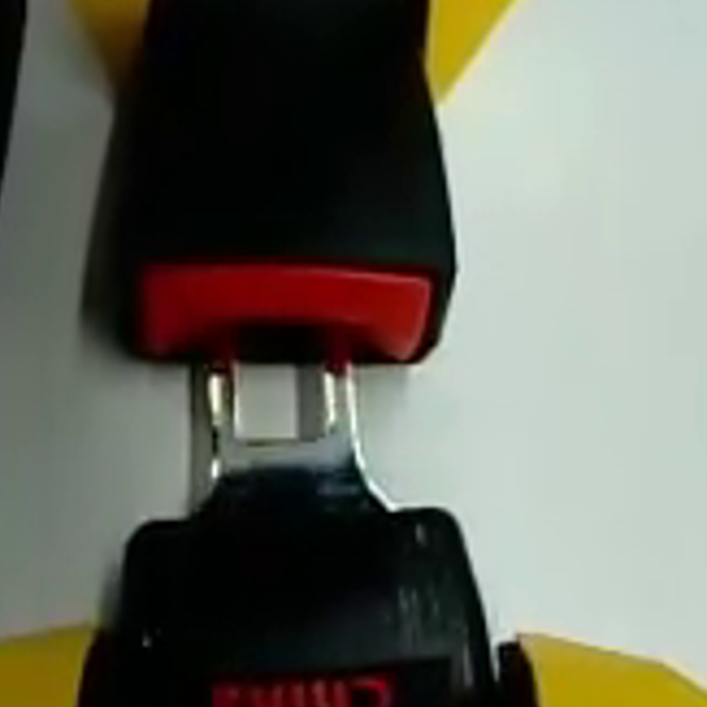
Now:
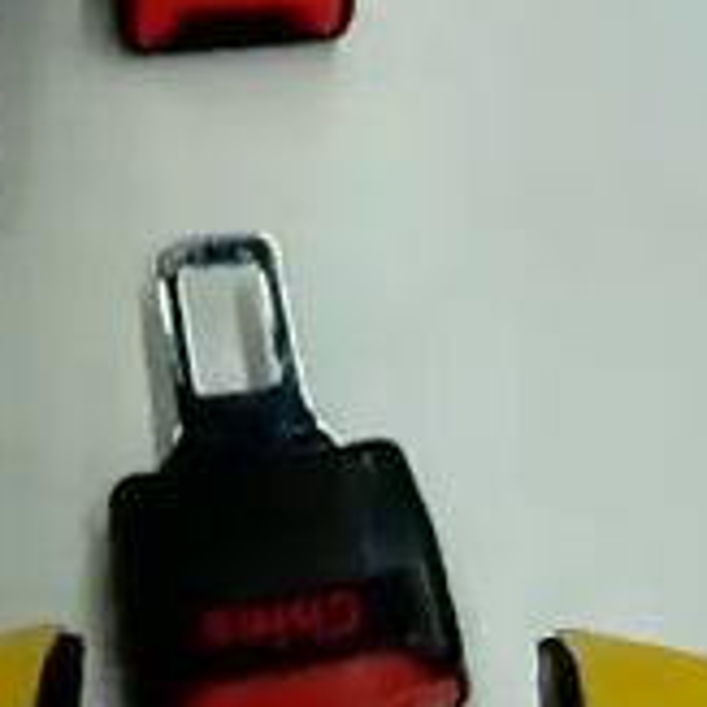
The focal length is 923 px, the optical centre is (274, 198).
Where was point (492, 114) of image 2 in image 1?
[609, 459]
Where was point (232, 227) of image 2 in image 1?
hidden
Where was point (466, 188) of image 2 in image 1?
[568, 564]
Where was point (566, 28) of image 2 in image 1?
[706, 327]
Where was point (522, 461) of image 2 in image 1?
out of view
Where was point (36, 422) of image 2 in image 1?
out of view
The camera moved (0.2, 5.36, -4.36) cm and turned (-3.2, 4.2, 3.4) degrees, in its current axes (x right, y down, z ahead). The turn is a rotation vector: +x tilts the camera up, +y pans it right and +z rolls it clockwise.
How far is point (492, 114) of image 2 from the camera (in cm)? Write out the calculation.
Match in image 1: (609, 459)
Lens distortion: too large to triangulate
Depth by eye ≈ 20.3 cm
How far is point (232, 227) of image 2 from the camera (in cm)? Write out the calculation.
Match in image 1: hidden, so can't triangulate
Depth by eye ≈ 18.4 cm
